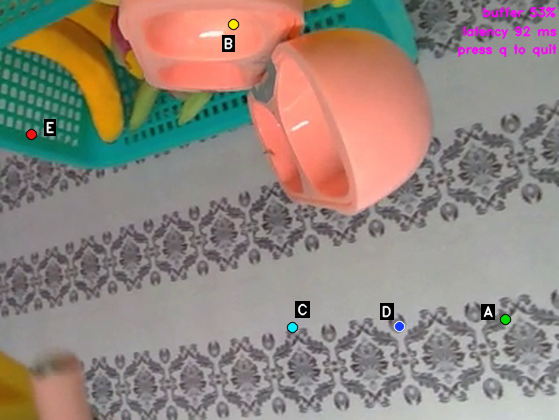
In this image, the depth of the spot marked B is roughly 66 millimetres.
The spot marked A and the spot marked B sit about 435 millimetres from each other.
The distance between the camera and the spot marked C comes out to 526 millimetres.
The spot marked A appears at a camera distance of 452 millimetres.
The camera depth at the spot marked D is 485 millimetres.
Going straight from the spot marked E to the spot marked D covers 364 millimetres.
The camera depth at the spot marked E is 511 millimetres.
